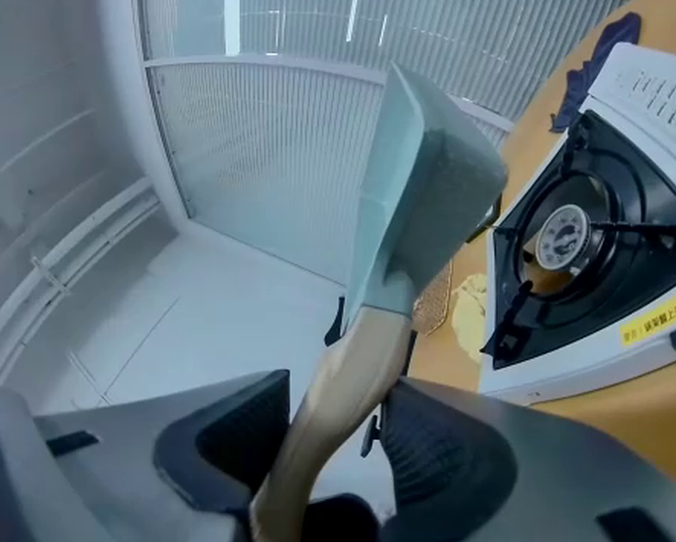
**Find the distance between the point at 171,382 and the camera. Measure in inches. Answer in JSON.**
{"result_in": 47}

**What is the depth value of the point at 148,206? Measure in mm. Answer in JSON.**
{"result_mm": 1572}

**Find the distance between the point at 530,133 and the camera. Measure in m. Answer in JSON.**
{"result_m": 0.38}

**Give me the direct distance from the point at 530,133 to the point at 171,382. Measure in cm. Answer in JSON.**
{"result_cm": 199}

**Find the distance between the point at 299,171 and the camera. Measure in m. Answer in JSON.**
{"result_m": 0.95}

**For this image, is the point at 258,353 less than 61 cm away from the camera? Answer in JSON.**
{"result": false}

